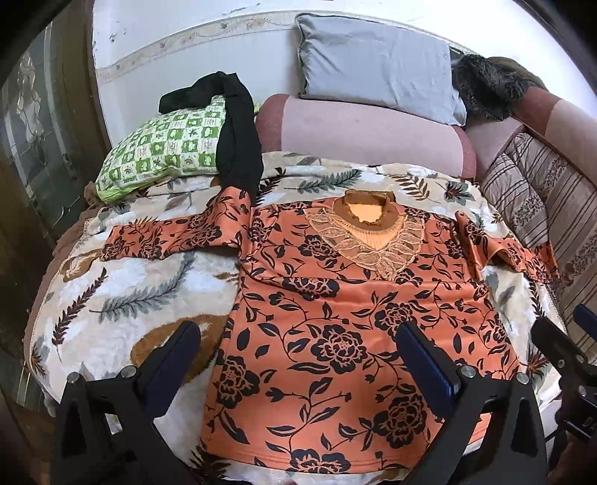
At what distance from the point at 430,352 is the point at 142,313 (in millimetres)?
393

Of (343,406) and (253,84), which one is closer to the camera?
(343,406)

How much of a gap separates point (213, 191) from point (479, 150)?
948 millimetres

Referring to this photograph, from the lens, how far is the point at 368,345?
282 mm

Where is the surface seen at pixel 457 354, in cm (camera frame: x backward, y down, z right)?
(-25.8, 14.7, 24.0)

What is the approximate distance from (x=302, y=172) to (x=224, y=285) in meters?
0.381

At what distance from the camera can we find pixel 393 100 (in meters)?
0.593

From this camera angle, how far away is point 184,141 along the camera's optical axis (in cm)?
48.3

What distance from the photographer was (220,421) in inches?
8.19

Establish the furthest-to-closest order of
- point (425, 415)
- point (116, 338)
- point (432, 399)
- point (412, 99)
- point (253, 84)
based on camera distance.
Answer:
point (253, 84)
point (412, 99)
point (116, 338)
point (425, 415)
point (432, 399)

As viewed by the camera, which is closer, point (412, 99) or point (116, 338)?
point (116, 338)

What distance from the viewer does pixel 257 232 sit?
0.420 m

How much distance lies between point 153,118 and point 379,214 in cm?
72.5

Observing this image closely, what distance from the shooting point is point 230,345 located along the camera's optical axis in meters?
0.278

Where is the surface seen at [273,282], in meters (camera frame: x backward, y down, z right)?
(-0.340, 0.040, -0.036)

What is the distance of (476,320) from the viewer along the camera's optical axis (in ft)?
0.961

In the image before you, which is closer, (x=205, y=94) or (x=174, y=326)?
(x=174, y=326)

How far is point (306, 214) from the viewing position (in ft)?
1.582

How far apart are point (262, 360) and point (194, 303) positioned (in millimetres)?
141

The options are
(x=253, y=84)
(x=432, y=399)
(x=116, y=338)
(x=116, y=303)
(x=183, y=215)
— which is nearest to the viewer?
(x=432, y=399)

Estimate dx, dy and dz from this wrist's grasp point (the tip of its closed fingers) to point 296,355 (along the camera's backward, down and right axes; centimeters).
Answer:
(-13.8, 9.0, -0.1)

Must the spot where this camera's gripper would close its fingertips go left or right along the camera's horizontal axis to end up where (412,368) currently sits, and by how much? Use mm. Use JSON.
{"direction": "right", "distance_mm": 53}

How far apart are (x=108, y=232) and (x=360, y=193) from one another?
0.650m

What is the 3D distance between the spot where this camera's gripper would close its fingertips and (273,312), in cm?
19.0

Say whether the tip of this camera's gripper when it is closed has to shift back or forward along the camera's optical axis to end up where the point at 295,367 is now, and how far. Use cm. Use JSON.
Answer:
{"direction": "forward", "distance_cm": 12.7}

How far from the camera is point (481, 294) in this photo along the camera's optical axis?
31.9 centimetres

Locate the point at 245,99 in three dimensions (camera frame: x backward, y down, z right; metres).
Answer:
(-0.575, -0.486, -0.159)
